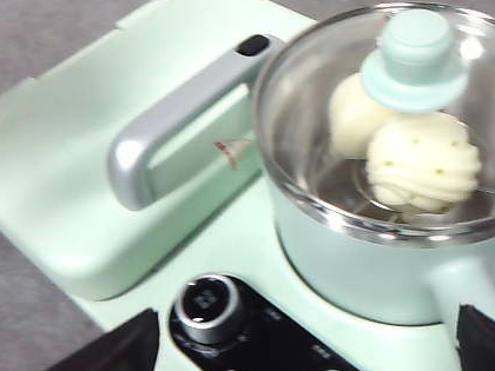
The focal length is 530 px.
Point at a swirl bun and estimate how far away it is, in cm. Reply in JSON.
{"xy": [427, 164], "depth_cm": 25.9}
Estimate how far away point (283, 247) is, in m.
0.32
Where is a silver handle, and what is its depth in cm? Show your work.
Location: (175, 117)
Endpoints: (115, 193), (236, 44)
Apparent span = √((236 - 115)² + (193 - 44)²) = 192 px
Real span ≈ 11.5 cm
Depth = focal length · real span / apparent span = 530 · 11.5 / 192 = 31.7 cm
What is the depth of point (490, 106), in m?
0.29
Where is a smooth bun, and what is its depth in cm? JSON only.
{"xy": [357, 114], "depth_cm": 29.4}
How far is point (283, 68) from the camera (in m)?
0.28
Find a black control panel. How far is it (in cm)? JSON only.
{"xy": [276, 369], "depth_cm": 27.5}
